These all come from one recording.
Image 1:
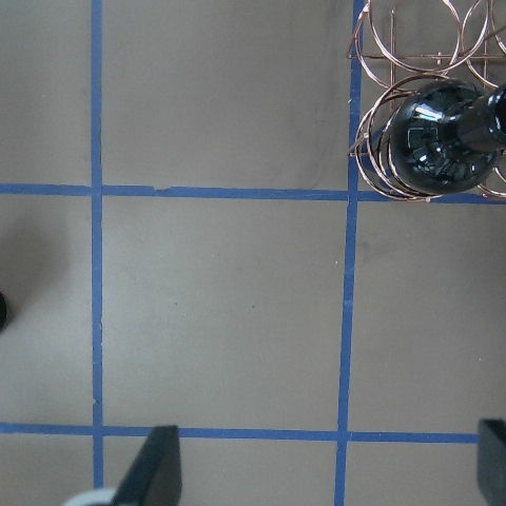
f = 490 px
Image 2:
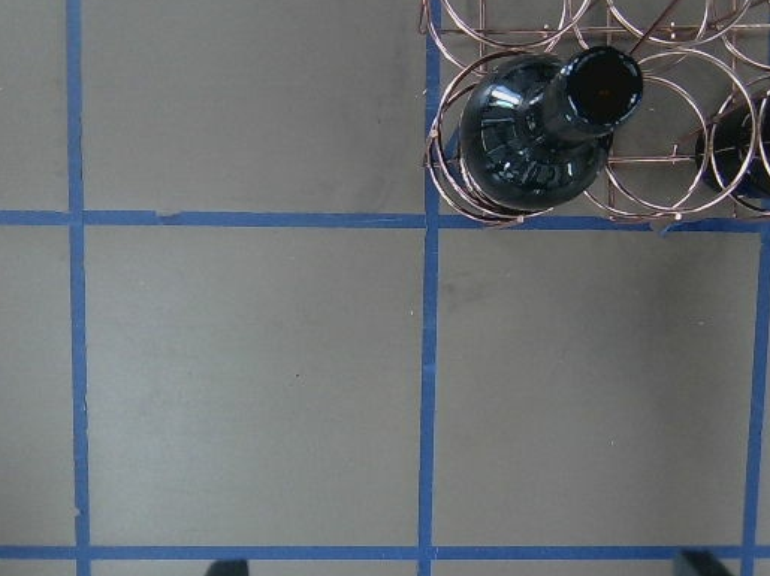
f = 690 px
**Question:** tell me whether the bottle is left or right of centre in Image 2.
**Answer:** Right

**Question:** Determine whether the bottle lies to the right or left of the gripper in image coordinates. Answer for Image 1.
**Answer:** Right

